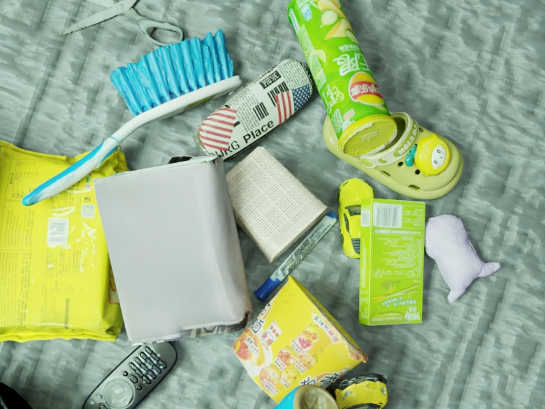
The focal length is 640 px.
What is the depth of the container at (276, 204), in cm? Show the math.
Edges: (235, 165), (300, 237)
Real size ~ 11.9 cm
Apparent size = sqrt((300 - 235)**2 + (237 - 165)**2) = 97 px
Distance from the camera = focal length * real size / apparent size = 640 * 11.9 / 97 = 78.5 cm
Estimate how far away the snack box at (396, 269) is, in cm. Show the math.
Edges: (393, 200), (391, 324)
Real size ~ 15.7 cm
Apparent size = sqrt((393 - 391)**2 + (324 - 200)**2) = 124 px
Distance from the camera = focal length * real size / apparent size = 640 * 15.7 / 124 = 81.0 cm
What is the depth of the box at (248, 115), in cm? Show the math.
Edges: (199, 146), (309, 73)
Real size ~ 16.4 cm
Apparent size = sqrt((309 - 199)**2 + (146 - 73)**2) = 132 px
Distance from the camera = focal length * real size / apparent size = 640 * 16.4 / 132 = 79.5 cm
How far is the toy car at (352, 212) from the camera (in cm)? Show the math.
Edges: (363, 179), (345, 255)
Real size ~ 10.0 cm
Apparent size = sqrt((363 - 345)**2 + (255 - 179)**2) = 78 px
Distance from the camera = focal length * real size / apparent size = 640 * 10.0 / 78 = 82.1 cm
